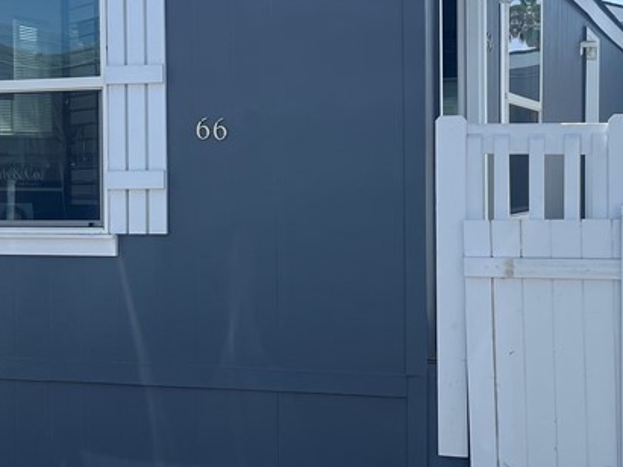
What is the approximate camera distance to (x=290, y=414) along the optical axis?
526 centimetres

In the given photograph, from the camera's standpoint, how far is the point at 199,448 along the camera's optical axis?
5424 millimetres

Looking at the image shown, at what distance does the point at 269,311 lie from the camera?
5.27 metres

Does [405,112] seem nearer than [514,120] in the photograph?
Yes

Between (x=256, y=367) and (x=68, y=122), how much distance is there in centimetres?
155

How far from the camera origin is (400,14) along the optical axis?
4964 mm

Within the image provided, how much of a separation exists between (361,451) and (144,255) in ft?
4.58

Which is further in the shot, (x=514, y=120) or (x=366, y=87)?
(x=514, y=120)

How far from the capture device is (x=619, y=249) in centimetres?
441

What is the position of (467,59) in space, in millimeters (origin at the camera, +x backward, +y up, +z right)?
(-6133, 960, 863)

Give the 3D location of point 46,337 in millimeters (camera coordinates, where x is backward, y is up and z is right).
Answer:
(-5677, -509, -1302)

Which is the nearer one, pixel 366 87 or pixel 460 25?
pixel 366 87

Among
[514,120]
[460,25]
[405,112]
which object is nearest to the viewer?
[405,112]

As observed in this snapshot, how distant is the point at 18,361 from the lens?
5.74m

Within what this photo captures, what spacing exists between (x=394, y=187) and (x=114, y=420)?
183cm

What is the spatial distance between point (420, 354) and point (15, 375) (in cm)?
210

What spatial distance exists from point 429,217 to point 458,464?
1.09 meters

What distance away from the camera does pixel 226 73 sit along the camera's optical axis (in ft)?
17.4

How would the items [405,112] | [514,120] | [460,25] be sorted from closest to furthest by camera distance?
1. [405,112]
2. [460,25]
3. [514,120]

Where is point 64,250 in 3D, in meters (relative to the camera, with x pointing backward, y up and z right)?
(-5.60, -0.08, -1.20)

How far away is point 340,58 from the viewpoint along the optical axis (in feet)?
16.7

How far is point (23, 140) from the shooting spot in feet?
18.9

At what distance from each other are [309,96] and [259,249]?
2.46ft
